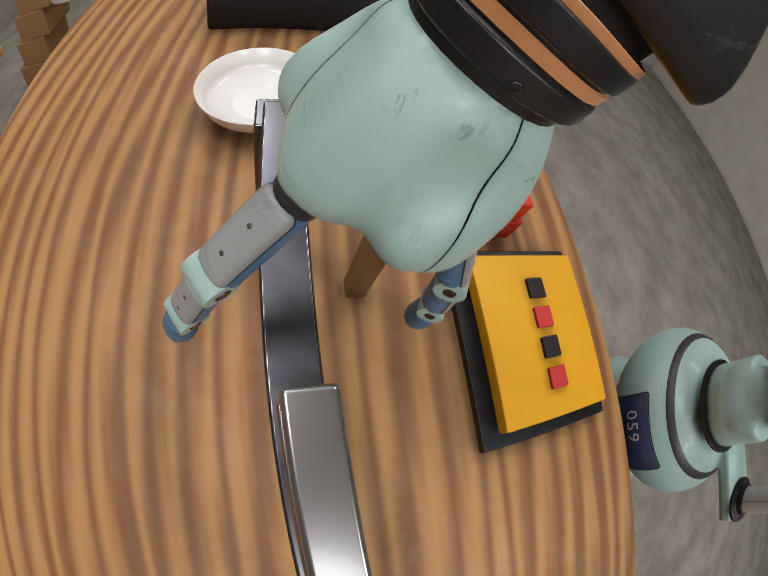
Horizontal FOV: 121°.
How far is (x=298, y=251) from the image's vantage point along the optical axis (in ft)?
0.614

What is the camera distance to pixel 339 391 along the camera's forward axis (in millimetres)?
89

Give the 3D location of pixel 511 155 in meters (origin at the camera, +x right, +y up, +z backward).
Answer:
(0.031, 0.032, -0.080)

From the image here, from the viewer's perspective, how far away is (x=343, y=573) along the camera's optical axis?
0.070 metres

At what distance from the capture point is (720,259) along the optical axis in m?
2.515

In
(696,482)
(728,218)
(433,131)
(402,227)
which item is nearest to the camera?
(433,131)

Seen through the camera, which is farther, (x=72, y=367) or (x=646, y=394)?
(x=646, y=394)

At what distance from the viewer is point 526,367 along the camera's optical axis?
16.05 inches

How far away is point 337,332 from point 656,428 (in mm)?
546

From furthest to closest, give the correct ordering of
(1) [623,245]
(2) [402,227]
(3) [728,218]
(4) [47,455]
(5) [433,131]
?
(3) [728,218]
(1) [623,245]
(4) [47,455]
(2) [402,227]
(5) [433,131]

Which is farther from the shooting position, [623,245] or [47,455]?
[623,245]

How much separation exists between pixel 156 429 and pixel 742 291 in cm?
463.8

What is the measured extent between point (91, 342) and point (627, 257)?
8.166 ft

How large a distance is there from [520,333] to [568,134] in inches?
97.34

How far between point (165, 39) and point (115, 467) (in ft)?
2.457

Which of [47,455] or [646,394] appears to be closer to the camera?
[47,455]

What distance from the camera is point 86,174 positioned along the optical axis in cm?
38.3

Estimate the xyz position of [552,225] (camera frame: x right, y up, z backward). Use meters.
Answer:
(0.292, 0.108, -0.576)

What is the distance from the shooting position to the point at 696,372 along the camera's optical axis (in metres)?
0.452

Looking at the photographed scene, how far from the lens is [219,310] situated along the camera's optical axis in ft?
1.247

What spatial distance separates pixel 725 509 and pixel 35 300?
1.142 meters

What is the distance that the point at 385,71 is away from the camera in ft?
0.227

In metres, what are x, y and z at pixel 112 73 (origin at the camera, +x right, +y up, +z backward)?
(-0.505, 0.399, -0.456)
